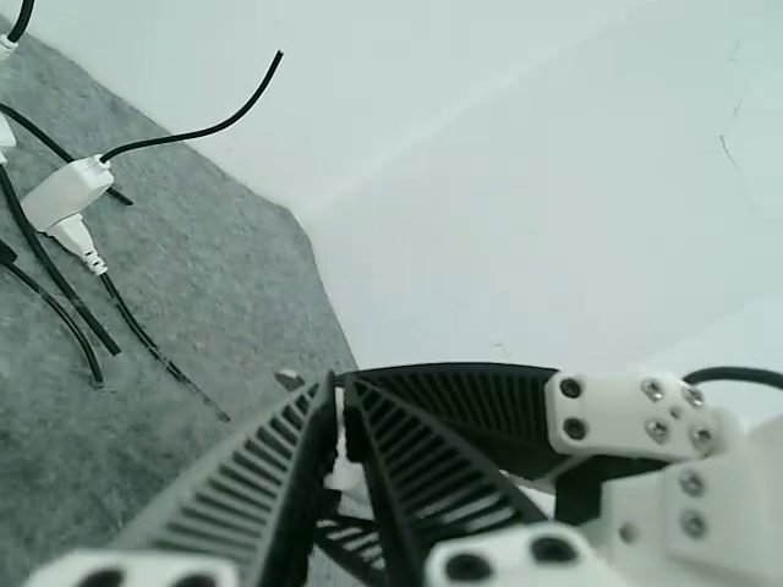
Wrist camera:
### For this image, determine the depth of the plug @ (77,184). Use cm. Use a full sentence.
Measured from the camera, the plug @ (77,184) is 31.1 cm away.

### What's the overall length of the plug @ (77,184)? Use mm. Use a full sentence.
Measured end to end, the plug @ (77,184) is approximately 53 mm.

